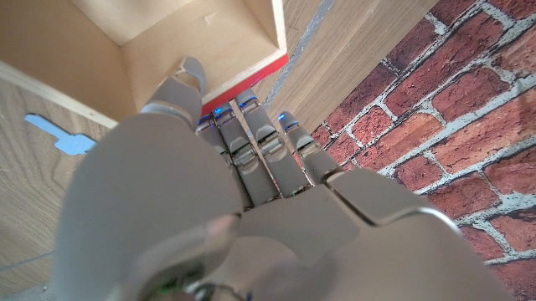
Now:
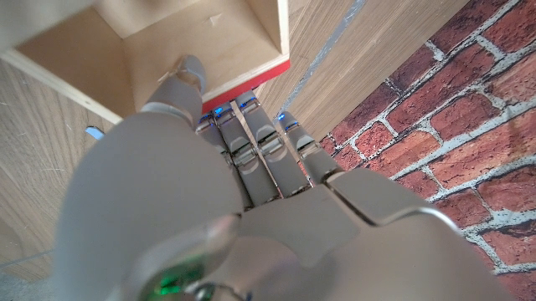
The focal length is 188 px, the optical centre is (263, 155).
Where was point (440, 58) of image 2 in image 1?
[441, 32]
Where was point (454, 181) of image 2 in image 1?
[459, 165]
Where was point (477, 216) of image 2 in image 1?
[485, 201]
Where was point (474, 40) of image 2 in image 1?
[480, 8]
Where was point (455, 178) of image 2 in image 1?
[459, 162]
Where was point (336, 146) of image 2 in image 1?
[331, 135]
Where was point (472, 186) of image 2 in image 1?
[479, 170]
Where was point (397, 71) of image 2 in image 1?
[395, 49]
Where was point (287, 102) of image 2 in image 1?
[277, 85]
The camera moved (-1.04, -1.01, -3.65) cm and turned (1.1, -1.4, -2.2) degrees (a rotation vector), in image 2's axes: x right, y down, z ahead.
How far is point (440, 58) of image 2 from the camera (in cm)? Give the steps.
Same point in image 1: (441, 32)
Lens distortion: small, but non-square pixels can throw off triangulation
Depth ~ 38.2 cm
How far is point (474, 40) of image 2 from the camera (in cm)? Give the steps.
Same point in image 1: (480, 8)
Lens distortion: small, but non-square pixels can throw off triangulation
Depth ~ 34.4 cm
